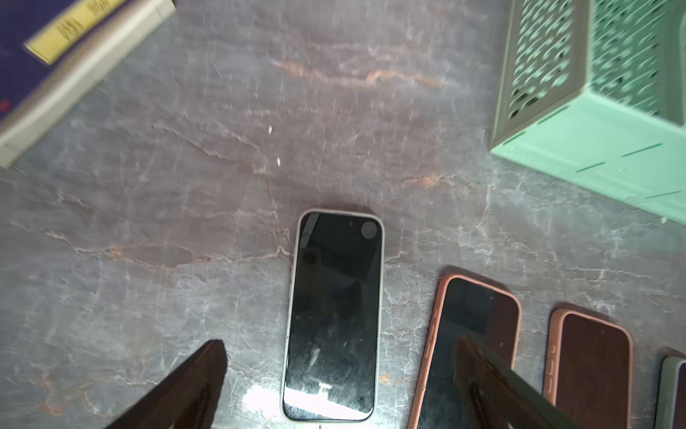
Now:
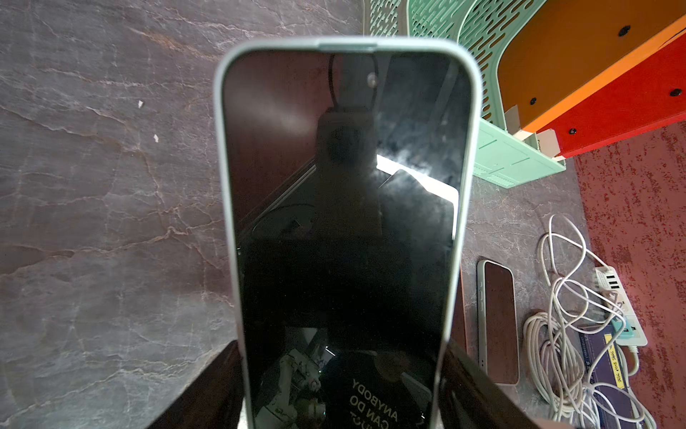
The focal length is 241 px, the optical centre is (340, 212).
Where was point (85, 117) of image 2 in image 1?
[231, 143]
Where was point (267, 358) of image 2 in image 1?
moved
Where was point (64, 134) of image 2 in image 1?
[216, 158]
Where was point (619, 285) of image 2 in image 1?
out of view
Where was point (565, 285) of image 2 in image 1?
out of view
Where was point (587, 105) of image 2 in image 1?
out of view
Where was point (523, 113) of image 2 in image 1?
out of view
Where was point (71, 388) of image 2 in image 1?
hidden
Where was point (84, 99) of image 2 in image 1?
[232, 128]
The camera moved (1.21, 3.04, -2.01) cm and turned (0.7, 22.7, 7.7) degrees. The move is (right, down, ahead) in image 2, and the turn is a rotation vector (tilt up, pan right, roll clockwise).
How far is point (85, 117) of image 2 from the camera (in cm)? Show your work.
Match in image 1: (231, 143)
Lens distortion: small
With the camera's turn undone = (231, 143) rotated by (-0.7, -22.7, -7.7) degrees = (69, 151)
Parallax in y = 151 - 117 = 34 px
Pixels from centre = 151 - 212 = -61 px
Depth = (focal length * move down - pixels from centre * move ahead) / parallax = (241 * 3.04 - (-61) * (-2.01)) / 34 = (732.64 - 122.61) / 34 = 610.03 / 34 = 17.9 cm
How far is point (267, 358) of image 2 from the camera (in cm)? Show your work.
Match in image 1: it moved, so can't triangulate
Depth ≈ 8.4 cm
